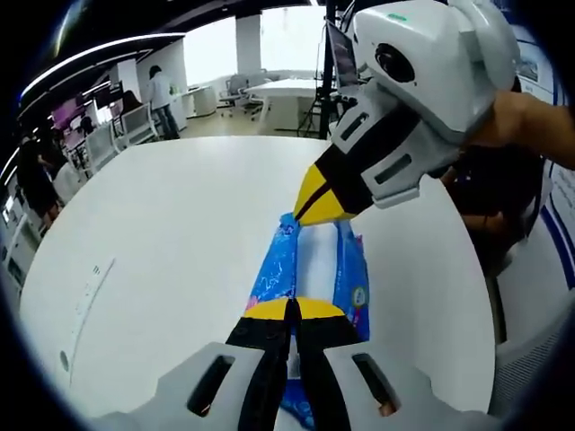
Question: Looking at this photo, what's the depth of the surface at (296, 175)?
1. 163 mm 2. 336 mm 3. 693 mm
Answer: 2

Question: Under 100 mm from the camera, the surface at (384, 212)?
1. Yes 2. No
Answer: 2

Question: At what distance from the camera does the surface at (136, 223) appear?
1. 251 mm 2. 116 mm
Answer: 1

